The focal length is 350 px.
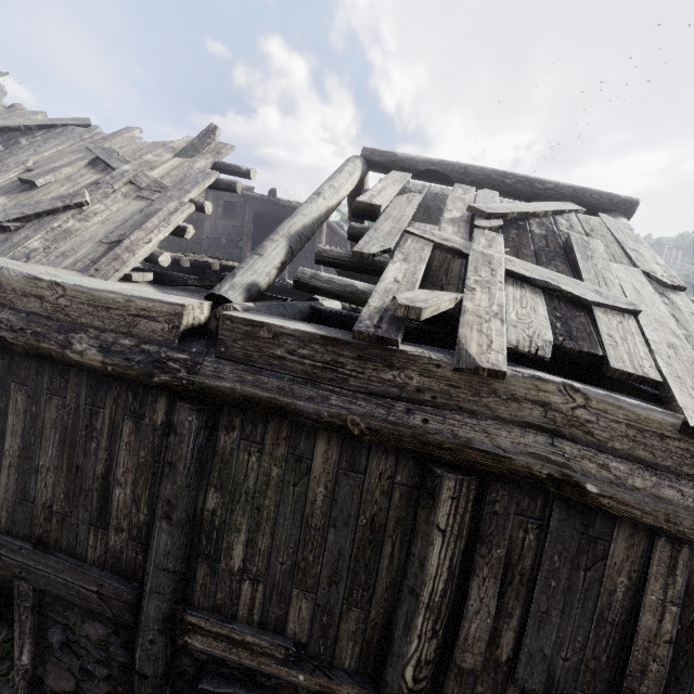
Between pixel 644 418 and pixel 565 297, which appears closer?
pixel 644 418

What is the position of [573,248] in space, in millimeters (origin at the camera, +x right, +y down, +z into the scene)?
(2744, -1191, 4211)

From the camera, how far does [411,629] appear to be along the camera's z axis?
2.86m

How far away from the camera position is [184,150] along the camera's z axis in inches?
274

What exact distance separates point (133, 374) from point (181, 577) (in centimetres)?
200

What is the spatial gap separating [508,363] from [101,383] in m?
3.82

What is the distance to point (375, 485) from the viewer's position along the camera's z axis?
292 centimetres

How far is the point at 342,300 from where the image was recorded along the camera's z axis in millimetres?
3393

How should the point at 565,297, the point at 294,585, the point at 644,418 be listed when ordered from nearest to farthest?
the point at 644,418
the point at 294,585
the point at 565,297

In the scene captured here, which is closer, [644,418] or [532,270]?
[644,418]

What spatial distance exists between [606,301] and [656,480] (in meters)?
1.65

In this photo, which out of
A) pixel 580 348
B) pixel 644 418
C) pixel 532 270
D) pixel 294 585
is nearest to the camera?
pixel 644 418

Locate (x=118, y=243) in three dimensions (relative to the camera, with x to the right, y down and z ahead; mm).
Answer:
(-3307, -1500, 5027)

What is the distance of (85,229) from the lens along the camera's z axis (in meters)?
5.21

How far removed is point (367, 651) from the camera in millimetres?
3135

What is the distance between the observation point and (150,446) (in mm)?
3359

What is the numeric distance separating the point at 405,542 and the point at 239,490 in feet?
5.05

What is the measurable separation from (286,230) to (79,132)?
6.46 meters

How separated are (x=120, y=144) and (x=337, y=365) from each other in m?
7.56

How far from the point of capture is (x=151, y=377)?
321 centimetres

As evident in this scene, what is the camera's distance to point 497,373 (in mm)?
2561

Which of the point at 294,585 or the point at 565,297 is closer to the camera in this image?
the point at 294,585

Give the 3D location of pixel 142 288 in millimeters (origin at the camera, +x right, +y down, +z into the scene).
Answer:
(-2575, -731, 4371)
